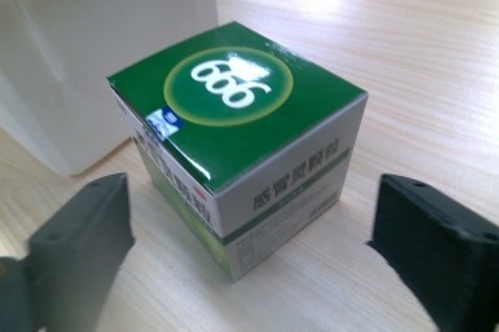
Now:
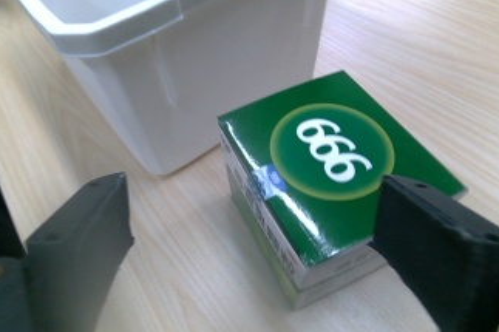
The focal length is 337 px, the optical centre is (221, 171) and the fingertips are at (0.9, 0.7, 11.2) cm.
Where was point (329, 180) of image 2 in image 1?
[228, 108]
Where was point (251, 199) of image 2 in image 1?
[155, 156]
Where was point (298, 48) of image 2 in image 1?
[195, 20]
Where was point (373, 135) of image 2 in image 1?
[269, 64]
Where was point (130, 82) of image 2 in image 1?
out of view
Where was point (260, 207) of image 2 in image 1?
[161, 154]
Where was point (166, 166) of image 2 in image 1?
[75, 163]
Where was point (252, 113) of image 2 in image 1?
[143, 68]
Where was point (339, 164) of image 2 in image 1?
[237, 93]
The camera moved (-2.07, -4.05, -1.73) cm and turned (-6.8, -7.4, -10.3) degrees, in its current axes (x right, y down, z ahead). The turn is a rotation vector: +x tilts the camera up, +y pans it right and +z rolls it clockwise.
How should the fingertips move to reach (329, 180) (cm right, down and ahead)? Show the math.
Same point in image 1: (228, 108)
Lens distortion: small
Corrected for the turn = (228, 108) rotated by (6.8, 7.4, 10.3) degrees = (288, 71)
Shift in y = 71 - 180 = -109 px
Pixels from centre = 71 - 171 = -100 px
Depth = (focal length * move down - pixels from centre * move ahead) / shift = (337 * (-4.05) - (-100) * (-1.73)) / (-109) = (-1364.85 - 173) / (-109) = -1537.85 / (-109) = 14.1 cm
Right of the camera = (x - centre x) * depth / focal length = (329 - 221) * 14.1 / 337 = 4.5 cm
Down from the camera = (y - centre y) * depth / focal length = (180 - 171) * 14.1 / 337 = 0.4 cm
From the fingertips = (right, down, depth) - fingertips = (4.5, 0.4, 14.1) - (0.9, 0.7, 11.2) = (3.6, -0.3, 2.9) cm
Would the fingertips close on that exact spot? no
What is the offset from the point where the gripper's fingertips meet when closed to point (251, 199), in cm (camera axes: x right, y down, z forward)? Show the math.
Same point in image 1: (155, 156)
Lens distortion: small
Corrected for the turn = (155, 156) rotated by (6.8, 7.4, 10.3) degrees = (206, 109)
Shift in y = 109 - 199 = -90 px
Pixels from centre = 109 - 171 = -62 px
Depth = (focal length * move down - pixels from centre * move ahead) / shift = (337 * (-4.05) - (-62) * (-1.73)) / (-90) = (-1364.85 - 107.26) / (-90) = -1472.11 / (-90) = 16.4 cm
Right of the camera = (x - centre x) * depth / focal length = (251 - 221) * 16.4 / 337 = 1.5 cm
Down from the camera = (y - centre y) * depth / focal length = (199 - 171) * 16.4 / 337 = 1.4 cm
From the fingertips = (right, down, depth) - fingertips = (1.5, 1.4, 16.4) - (0.9, 0.7, 11.2) = (0.6, 0.7, 5.2) cm
Would the fingertips close on that exact spot? no
